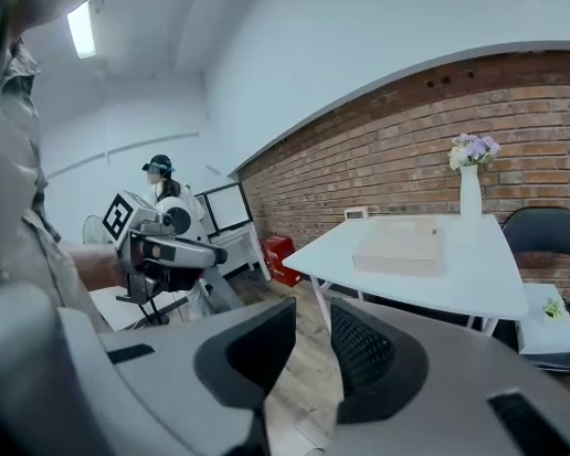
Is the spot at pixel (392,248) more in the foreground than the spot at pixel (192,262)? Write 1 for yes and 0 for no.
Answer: 0
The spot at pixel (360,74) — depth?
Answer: roughly 55.5cm
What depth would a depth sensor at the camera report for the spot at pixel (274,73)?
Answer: roughly 96.2cm
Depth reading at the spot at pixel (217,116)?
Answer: roughly 202.0cm
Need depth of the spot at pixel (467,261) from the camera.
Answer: roughly 30.8cm
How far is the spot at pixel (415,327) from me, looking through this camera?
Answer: roughly 5.8cm
